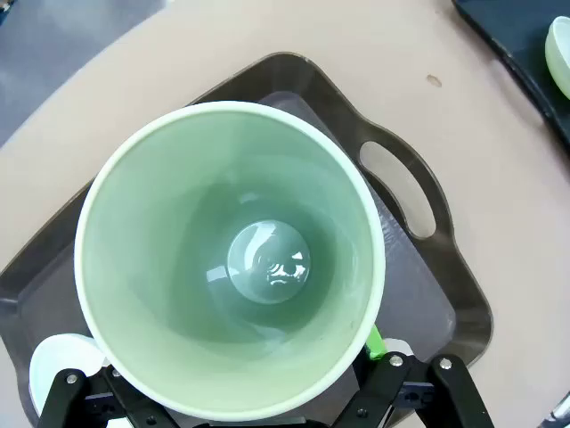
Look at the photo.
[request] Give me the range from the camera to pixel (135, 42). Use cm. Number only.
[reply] 27.6
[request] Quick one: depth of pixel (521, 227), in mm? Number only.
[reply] 237
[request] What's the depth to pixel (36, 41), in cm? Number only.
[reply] 29.3
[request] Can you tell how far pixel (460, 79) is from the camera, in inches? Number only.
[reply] 10.1
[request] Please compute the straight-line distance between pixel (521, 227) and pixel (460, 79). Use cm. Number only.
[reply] 14.9
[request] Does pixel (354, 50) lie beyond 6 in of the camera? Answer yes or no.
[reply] yes
